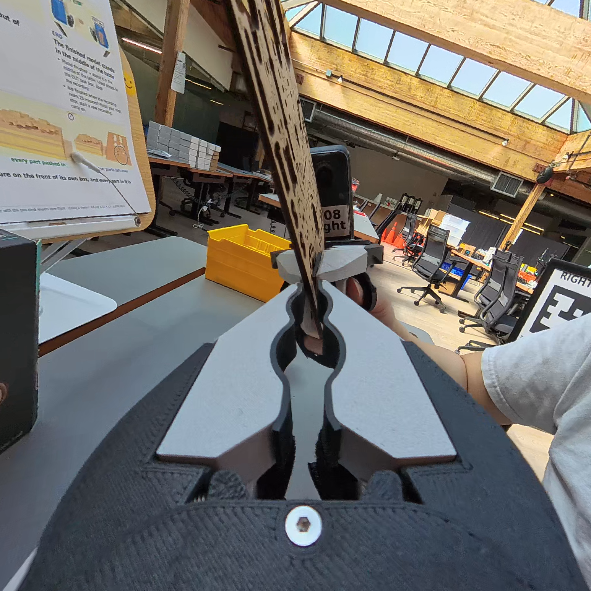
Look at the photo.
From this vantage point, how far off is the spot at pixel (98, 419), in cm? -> 30 centimetres
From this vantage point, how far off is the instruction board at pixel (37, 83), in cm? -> 32 centimetres
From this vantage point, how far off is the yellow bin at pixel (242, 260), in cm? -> 64 centimetres
